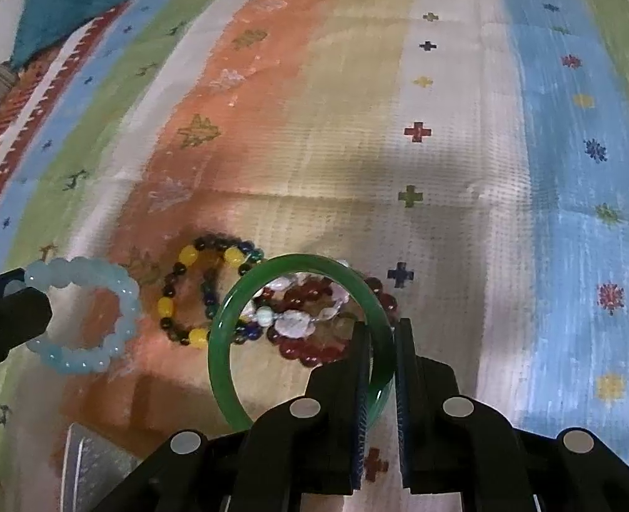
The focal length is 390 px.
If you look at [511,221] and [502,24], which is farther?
[502,24]

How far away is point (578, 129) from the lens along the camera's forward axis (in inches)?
9.49

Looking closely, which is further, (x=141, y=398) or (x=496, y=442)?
(x=141, y=398)

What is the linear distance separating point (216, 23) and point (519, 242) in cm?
42.6

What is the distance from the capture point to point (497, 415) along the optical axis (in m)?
0.070

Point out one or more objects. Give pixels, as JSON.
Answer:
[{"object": "green bangle", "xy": [301, 335]}]

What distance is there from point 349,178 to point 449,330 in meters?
0.127

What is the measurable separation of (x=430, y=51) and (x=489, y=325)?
10.07 inches

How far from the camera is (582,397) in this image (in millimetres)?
171

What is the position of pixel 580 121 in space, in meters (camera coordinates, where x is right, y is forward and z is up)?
(0.212, 0.244, 0.111)

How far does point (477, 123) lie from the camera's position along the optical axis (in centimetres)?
26.3

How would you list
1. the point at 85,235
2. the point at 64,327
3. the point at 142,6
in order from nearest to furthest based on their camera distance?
the point at 64,327 → the point at 85,235 → the point at 142,6

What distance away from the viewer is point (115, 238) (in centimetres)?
29.4

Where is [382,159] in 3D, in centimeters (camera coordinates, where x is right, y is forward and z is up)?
(4.8, 27.0, 7.0)

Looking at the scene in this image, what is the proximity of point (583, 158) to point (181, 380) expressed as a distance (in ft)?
1.072

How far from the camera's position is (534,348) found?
190 mm

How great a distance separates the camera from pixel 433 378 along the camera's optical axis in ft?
0.295

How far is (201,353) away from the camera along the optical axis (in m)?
0.239
